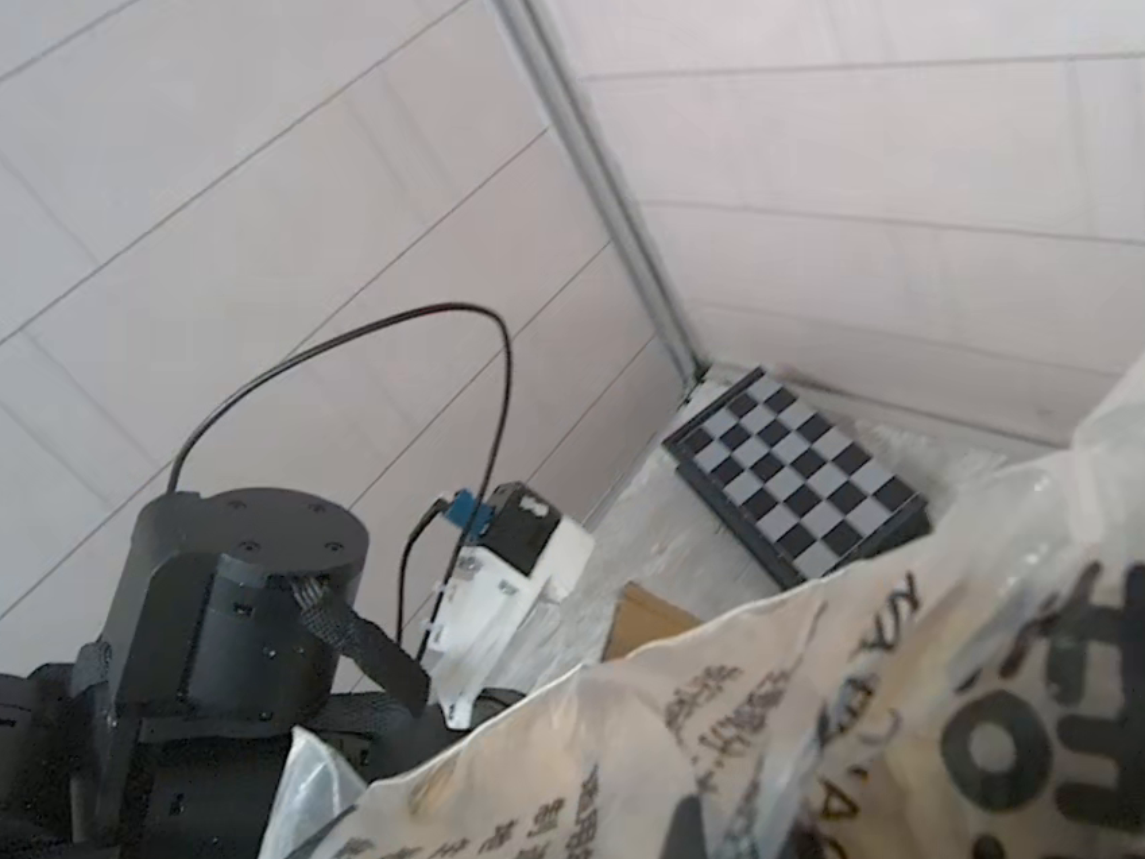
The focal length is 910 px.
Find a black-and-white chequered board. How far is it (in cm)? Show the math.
Location: (795, 486)
Edges: (738, 536), (848, 435)
Size in the image = √((848 − 738)² + (536 − 435)²) = 149 px
True size ≈ 12.7 cm
Distance from the camera = focal length × true size / size in the image = 910 × 12.7 / 149 = 77.6 cm
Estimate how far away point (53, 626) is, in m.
0.640
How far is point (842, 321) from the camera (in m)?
0.858
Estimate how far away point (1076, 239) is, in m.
0.639
